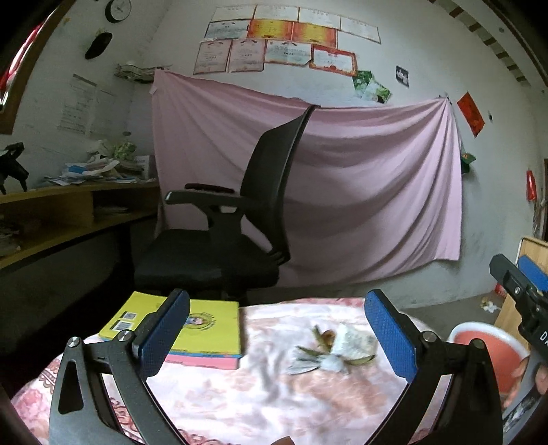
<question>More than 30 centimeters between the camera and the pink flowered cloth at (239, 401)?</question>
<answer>no</answer>
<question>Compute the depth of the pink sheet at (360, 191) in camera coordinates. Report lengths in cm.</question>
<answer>approximately 99.1 centimeters</answer>
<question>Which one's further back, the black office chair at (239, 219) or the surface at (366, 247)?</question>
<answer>the surface at (366, 247)</answer>
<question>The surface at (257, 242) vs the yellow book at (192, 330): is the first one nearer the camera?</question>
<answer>no</answer>
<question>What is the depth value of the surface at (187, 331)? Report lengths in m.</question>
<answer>approximately 0.249 meters</answer>
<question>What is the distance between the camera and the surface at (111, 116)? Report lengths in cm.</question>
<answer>approximately 74.7 centimeters</answer>
